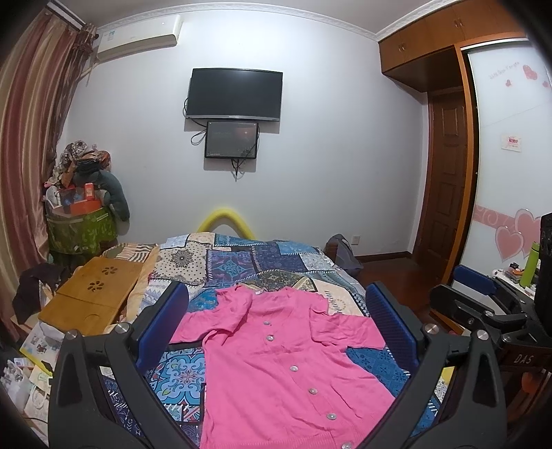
**Question:** Measured from the camera, is the spot at pixel (x=225, y=350) farther than the spot at pixel (x=239, y=239)?
**Answer:** no

**Question:** Is the spot at pixel (x=315, y=133) less than 3 meters from the camera?
**Answer:** yes

**Question:** How far away does the spot at pixel (x=367, y=269) sit from the point where this was shot? Tell me briefly.
**Answer:** 2.00 meters or so.

